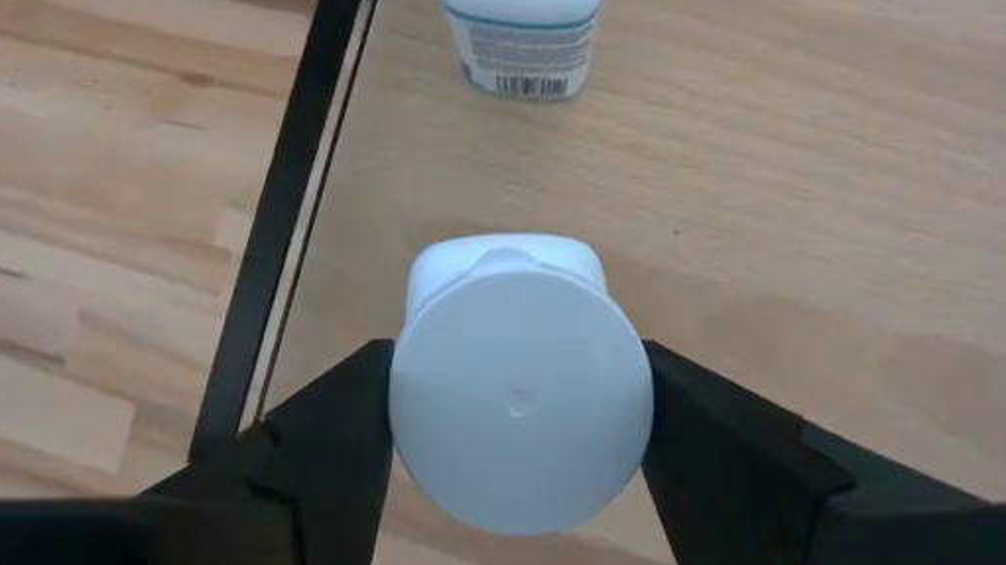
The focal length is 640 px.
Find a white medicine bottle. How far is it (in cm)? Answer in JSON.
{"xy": [518, 396], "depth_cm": 9.5}
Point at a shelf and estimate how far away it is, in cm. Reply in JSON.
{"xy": [817, 130], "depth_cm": 18.0}
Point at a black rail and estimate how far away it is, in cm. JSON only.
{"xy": [296, 152], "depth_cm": 16.6}
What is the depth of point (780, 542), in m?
0.06
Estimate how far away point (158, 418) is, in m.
0.35
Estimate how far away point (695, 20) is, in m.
0.19
